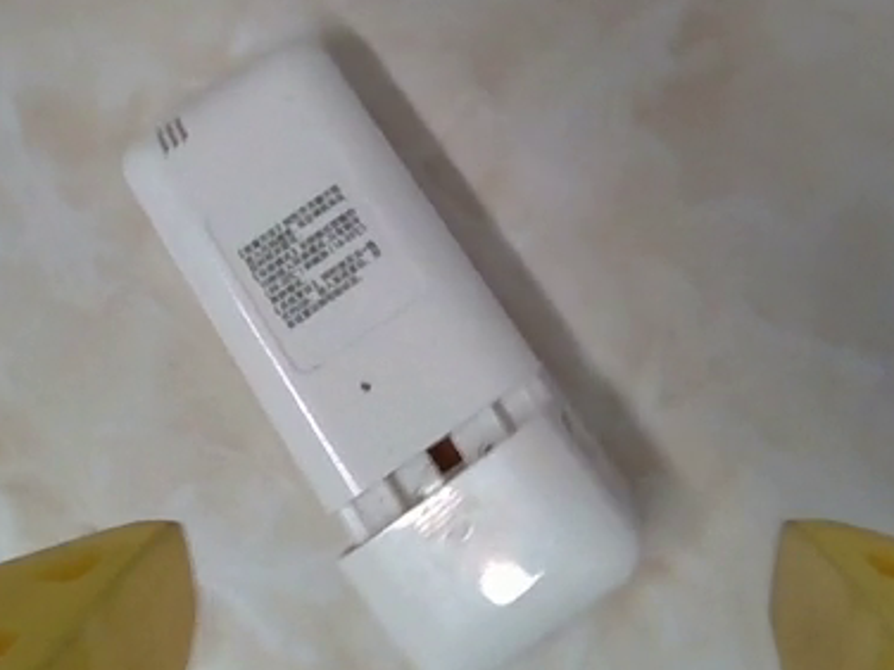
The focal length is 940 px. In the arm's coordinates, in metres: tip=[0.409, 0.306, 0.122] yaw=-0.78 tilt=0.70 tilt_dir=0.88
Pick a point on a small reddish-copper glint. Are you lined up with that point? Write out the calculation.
Small reddish-copper glint: pixel (452, 459)
Going straight down, the gripper lands at: (517, 509)
Gap right in the picture ≈ -0.013 m
Gap up in the picture ≈ 0.010 m
Picture right, in the arm's axes = (cos(yaw), sin(yaw)) = (cos(-0.78), sin(-0.78)) = (0.711, -0.703)
Picture up, in the arm's axes = (-sin(yaw), cos(yaw)) = (0.703, 0.711)
Move = gap right × picture right + gap up × picture up = -0.013 × (0.711, -0.703) + 0.010 × (0.703, 0.711) = (-0.002, 0.016) m
New position = tip + move = (0.409, 0.306) + (-0.002, 0.016) = (0.407, 0.322) m
Distance to move = √((-0.002)² + 0.016²) = 0.016 m
Lined up (within 0.02 m)? 0.016 < 0.02, so yes
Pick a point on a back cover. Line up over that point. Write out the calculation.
Back cover: pixel (490, 550)
Going straight down, the gripper lands at: (517, 509)
Gap right in the picture ≈ -0.005 m
Gap up in the picture ≈ -0.008 m
Picture right, in the arm's axes = (cos(yaw), sin(yaw)) = (cos(-0.78), sin(-0.78)) = (0.711, -0.703)
Picture up, in the arm's axes = (-sin(yaw), cos(yaw)) = (0.703, 0.711)
Move = gap right × picture right + gap up × picture up = -0.005 × (0.711, -0.703) + (-0.008) × (0.703, 0.711) = (-0.009, -0.002) m
New position = tip + move = (0.409, 0.306) + (-0.009, -0.002) = (0.400, 0.304) m
Distance to move = √((-0.009)² + (-0.002)²) = 0.009 m
Lined up before moving (within 0.02 m)? 0.009 < 0.02, so yes
